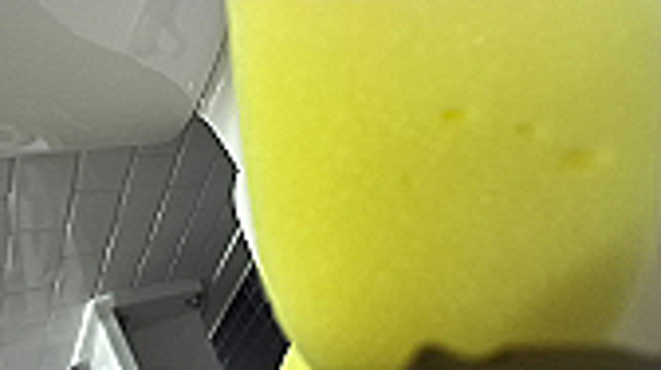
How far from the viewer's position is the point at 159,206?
68.5cm

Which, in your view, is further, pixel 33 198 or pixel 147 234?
pixel 147 234

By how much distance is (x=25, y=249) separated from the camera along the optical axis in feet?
1.83

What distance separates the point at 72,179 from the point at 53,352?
47.7 cm

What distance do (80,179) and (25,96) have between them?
26.8 cm

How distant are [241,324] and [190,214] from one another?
0.54 metres

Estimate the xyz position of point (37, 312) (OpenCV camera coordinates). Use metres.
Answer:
(-0.544, 0.240, 0.654)

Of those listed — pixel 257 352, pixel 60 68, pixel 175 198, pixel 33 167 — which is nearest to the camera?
pixel 60 68

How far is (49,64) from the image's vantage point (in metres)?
0.30

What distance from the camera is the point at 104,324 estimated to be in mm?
702

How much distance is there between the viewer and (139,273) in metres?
0.77

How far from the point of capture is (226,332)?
1.19 meters

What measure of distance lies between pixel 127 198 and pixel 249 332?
66.7 centimetres

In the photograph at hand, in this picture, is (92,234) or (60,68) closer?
(60,68)

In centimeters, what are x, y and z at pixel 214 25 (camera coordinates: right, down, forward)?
(-10.9, -16.6, 35.1)

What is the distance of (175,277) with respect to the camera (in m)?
0.87

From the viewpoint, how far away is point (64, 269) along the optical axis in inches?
24.88
